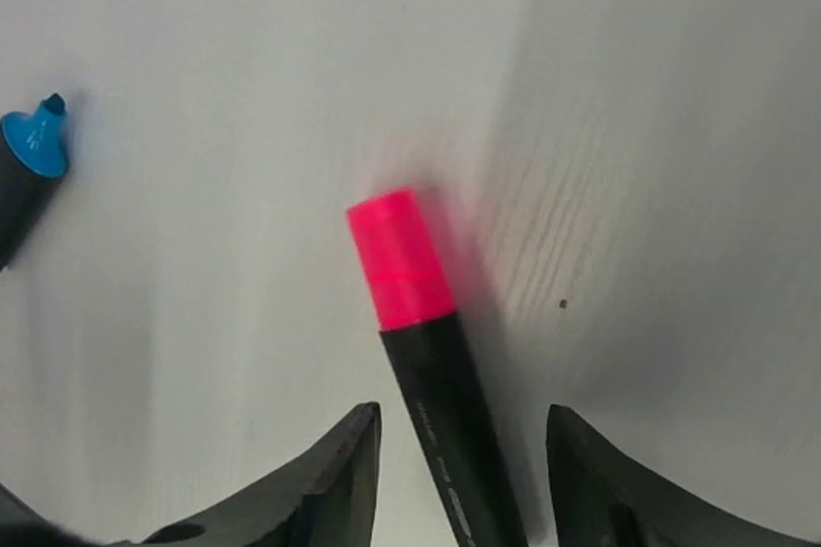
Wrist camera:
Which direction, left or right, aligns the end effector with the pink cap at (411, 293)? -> left
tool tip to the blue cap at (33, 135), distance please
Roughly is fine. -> 7 inches
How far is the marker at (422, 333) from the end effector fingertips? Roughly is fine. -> 1 inch
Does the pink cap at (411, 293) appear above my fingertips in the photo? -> yes
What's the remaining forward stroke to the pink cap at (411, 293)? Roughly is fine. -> 1 inch
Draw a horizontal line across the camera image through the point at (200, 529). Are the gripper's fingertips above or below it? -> above
